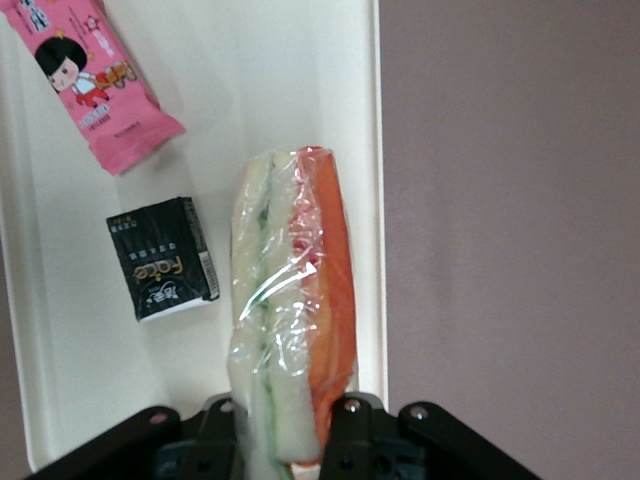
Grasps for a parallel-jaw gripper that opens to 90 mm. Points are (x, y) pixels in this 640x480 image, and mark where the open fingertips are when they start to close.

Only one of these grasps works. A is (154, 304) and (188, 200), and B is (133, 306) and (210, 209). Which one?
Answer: B

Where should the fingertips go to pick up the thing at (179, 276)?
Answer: [[118, 265], [225, 241]]

